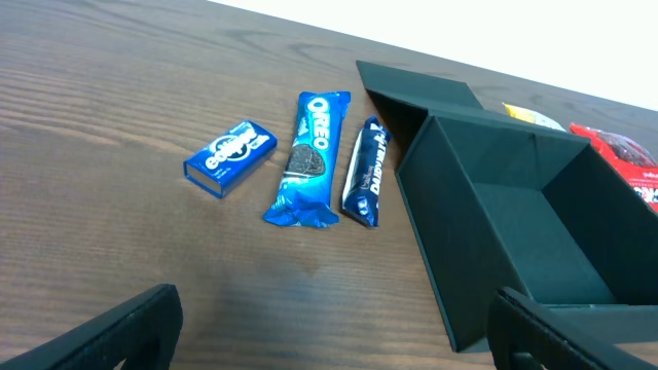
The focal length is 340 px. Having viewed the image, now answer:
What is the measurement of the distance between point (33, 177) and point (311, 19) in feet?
1.53

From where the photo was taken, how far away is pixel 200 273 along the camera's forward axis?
22.8 centimetres

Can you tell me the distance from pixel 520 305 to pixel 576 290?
305mm

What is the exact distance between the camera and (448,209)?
0.27 meters

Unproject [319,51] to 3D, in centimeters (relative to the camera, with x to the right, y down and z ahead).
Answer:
(-1.9, -20.2, 50.4)

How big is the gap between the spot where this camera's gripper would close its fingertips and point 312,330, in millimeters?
143

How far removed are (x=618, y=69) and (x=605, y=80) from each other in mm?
29

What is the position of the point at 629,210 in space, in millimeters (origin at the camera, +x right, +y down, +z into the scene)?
(281, 23, 311)

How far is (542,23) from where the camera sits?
24.62 inches

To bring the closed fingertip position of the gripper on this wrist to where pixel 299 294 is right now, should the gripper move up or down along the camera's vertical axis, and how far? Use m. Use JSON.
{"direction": "down", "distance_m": 0.044}

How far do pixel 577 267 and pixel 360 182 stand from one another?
24.1 centimetres

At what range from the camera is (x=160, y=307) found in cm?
8.6

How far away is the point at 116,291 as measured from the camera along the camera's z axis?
0.676 ft

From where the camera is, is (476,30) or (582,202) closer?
(582,202)

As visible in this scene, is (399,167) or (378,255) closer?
(378,255)

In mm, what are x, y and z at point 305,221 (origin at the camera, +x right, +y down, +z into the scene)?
(-20, 29, 267)

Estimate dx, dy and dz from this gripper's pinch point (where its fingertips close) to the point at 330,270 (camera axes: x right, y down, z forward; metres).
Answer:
(0.000, 0.032, 0.162)

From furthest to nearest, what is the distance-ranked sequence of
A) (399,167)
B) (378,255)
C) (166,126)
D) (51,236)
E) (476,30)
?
1. (476,30)
2. (399,167)
3. (166,126)
4. (378,255)
5. (51,236)

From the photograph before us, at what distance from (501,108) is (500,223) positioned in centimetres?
28.1

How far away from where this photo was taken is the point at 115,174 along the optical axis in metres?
0.26

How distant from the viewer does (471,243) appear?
9.36 inches

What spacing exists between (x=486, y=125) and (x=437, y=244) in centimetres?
12.9

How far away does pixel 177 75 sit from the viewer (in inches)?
14.51

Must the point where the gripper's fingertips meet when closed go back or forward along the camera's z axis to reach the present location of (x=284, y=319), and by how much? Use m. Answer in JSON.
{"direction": "forward", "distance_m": 0.128}

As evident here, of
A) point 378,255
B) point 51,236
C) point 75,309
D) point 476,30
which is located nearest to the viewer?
point 75,309

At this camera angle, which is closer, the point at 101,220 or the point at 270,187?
the point at 101,220

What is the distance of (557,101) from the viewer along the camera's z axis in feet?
2.11
